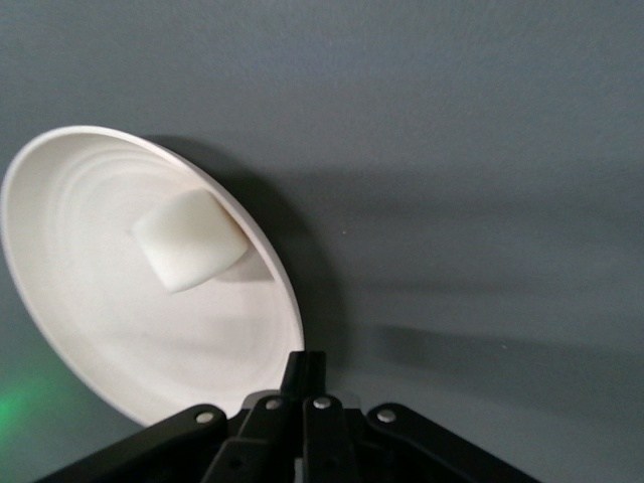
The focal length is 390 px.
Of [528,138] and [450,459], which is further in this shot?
[528,138]

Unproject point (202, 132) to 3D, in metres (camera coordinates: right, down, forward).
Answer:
(-0.059, -0.053, 0.187)

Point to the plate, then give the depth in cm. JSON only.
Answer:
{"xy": [91, 301], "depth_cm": 24.0}

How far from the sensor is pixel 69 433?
1.212ft

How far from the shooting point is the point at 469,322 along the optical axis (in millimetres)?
181

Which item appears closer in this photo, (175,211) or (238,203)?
(175,211)

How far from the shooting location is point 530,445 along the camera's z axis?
0.197 metres

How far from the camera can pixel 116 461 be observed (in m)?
0.095

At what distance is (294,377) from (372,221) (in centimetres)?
7.6

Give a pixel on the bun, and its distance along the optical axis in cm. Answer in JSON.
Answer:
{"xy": [189, 239], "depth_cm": 16.9}

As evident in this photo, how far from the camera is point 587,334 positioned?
0.539ft

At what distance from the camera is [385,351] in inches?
8.02

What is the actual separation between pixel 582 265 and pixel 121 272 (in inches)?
9.31

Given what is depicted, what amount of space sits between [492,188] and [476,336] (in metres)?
0.072

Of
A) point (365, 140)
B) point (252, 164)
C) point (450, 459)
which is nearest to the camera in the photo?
point (450, 459)

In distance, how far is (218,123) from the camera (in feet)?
0.598

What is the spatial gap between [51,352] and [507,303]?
13.62 inches

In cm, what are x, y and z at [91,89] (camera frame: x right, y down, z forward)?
(-12.0, -7.9, 19.9)

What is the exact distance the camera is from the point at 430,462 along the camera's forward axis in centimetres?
9.2
